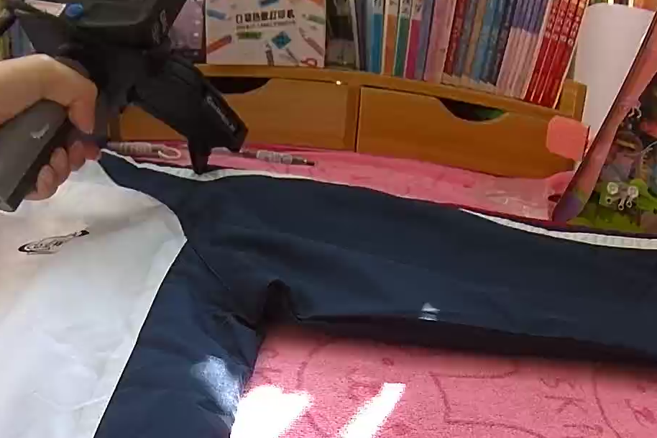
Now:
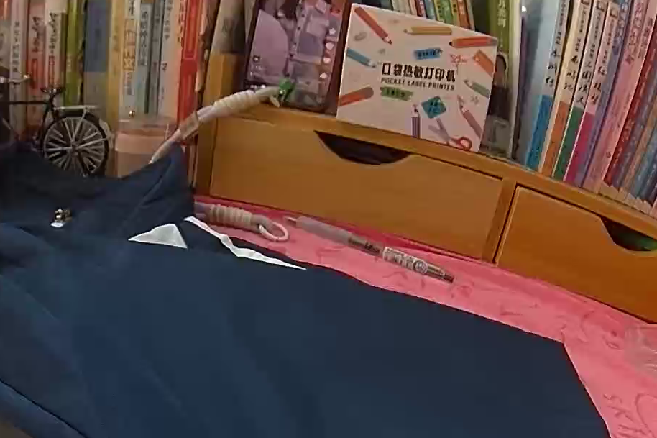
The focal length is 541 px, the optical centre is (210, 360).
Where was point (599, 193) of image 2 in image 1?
[441, 82]
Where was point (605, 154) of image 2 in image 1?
[439, 50]
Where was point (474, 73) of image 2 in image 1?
[309, 7]
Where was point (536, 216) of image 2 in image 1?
[385, 108]
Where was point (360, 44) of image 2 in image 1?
[216, 4]
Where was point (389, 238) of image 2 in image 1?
[260, 144]
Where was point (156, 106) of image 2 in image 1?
hidden
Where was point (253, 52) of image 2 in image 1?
hidden
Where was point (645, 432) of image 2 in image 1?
hidden
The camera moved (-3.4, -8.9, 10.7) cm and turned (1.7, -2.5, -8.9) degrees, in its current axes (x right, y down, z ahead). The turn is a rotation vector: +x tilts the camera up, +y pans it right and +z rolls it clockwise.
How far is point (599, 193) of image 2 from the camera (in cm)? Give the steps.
In image 1: (441, 82)
Lens distortion: too large to triangulate
Depth ≈ 35.7 cm
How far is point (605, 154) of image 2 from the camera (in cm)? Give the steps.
In image 1: (439, 50)
Lens distortion: too large to triangulate
Depth ≈ 33.6 cm
